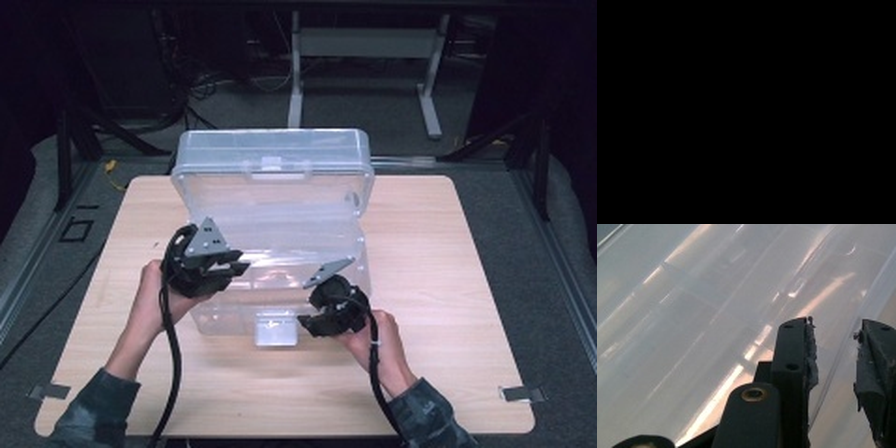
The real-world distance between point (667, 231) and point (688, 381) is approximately 19 cm.
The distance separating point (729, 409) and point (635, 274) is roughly 34 cm.
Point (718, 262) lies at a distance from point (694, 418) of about 17 cm.
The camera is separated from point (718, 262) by 36 cm.
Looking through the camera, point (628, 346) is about 34 cm away.
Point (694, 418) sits 28 cm from the camera.
